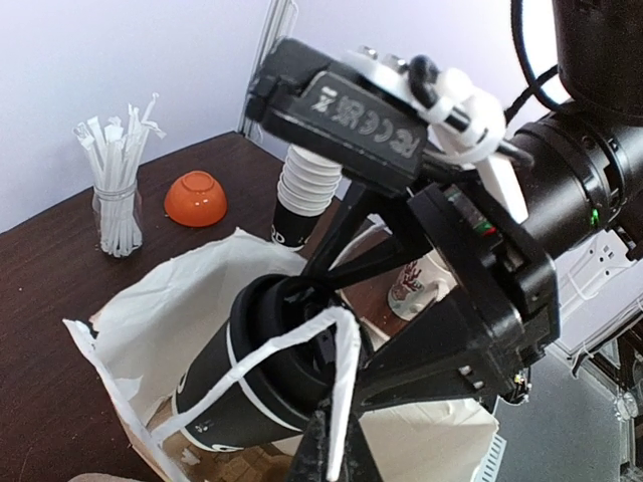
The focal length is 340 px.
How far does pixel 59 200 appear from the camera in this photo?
1.552 ft

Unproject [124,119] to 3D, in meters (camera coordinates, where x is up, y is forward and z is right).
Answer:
(0.242, 0.513, -0.383)

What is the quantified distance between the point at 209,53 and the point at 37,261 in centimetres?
51.0

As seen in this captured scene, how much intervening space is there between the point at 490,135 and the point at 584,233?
0.244 feet

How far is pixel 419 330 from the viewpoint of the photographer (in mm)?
104

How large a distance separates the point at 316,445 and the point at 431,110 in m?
0.085

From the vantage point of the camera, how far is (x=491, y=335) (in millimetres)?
85

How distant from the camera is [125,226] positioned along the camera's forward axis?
415mm

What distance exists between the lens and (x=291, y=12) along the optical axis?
0.634 meters

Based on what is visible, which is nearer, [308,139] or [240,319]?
[308,139]

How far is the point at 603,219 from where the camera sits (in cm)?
10.9

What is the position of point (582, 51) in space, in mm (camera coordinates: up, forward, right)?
(66, 77, 83)

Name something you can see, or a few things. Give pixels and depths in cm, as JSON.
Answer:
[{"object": "cup", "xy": [251, 376], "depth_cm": 13.1}, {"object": "orange bowl", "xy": [196, 197], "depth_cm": 53.3}]

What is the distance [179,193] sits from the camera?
0.529 metres

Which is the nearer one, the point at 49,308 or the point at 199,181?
the point at 49,308

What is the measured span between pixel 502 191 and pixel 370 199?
0.238ft

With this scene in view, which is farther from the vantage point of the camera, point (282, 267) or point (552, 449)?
point (552, 449)

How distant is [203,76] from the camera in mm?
615
